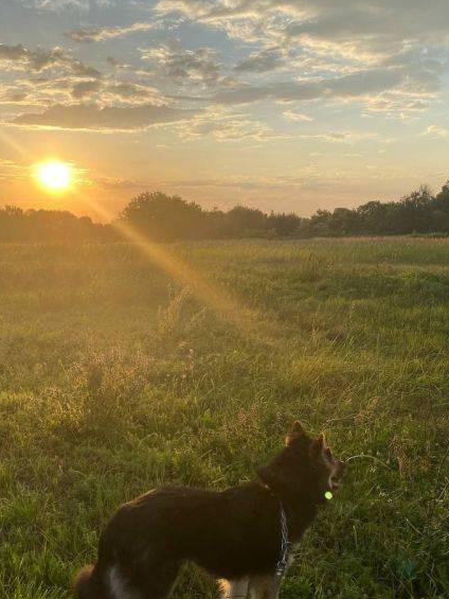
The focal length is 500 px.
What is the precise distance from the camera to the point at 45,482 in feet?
15.4

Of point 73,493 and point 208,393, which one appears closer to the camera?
point 73,493

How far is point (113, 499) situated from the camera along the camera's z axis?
4387mm

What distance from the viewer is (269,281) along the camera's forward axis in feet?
53.0

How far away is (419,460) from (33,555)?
149 inches

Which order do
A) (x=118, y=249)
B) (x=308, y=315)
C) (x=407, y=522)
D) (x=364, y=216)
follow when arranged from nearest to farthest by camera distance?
1. (x=407, y=522)
2. (x=308, y=315)
3. (x=118, y=249)
4. (x=364, y=216)

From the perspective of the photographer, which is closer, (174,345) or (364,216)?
(174,345)

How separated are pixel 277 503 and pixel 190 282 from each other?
45.0 feet

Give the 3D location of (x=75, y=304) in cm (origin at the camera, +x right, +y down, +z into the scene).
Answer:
(-439, 16, 1448)

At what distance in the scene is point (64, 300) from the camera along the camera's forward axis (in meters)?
14.5

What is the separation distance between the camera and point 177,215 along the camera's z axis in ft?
222

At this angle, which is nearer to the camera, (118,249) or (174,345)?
(174,345)

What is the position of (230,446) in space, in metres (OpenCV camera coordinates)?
(0.06, 1.60, 5.33)

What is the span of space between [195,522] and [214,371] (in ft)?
16.0

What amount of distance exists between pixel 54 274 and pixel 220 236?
46681 mm

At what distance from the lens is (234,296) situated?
572 inches

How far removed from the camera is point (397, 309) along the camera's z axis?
1257 cm

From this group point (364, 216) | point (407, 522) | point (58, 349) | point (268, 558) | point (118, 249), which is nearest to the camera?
point (268, 558)

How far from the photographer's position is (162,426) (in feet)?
19.3

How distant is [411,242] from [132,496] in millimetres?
29027

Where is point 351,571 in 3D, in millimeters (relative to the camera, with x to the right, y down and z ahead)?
(966, 2079, 3747)

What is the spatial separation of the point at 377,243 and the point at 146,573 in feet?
99.7

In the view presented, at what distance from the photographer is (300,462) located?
3315 mm
